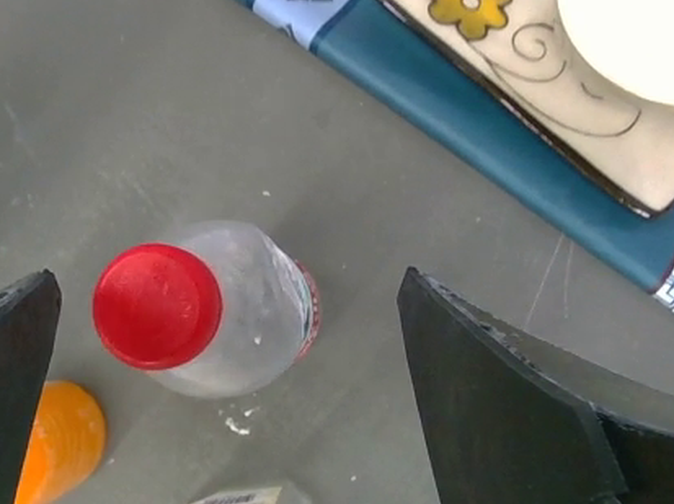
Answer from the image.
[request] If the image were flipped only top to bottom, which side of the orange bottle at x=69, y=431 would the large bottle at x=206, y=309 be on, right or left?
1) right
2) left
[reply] 1)
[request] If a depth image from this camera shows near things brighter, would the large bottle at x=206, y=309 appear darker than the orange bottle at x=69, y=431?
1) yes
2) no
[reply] 2)
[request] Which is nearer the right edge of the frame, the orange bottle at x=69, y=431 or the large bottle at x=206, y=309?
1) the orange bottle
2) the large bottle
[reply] 2)
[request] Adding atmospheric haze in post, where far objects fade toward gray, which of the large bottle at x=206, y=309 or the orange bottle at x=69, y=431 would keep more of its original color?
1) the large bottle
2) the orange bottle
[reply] 1)
